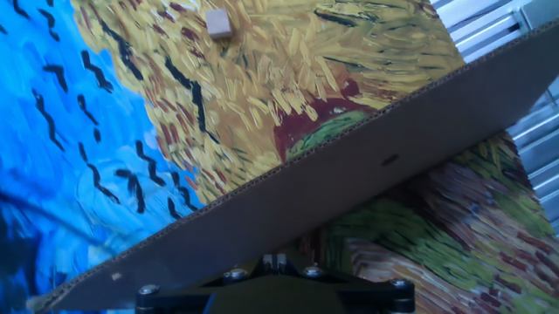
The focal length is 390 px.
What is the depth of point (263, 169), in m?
0.570
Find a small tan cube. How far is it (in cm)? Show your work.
Pixel: (220, 30)
Opposite edges: (207, 26), (229, 22)
Apparent span = √((229 - 207)² + (26 - 22)²) = 22 px
Physical span ≈ 3.0 cm
Depth = focal length × physical span / apparent span = 390 × 3.0 / 22 = 53.2 cm
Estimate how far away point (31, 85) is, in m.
0.556
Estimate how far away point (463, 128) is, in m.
0.469
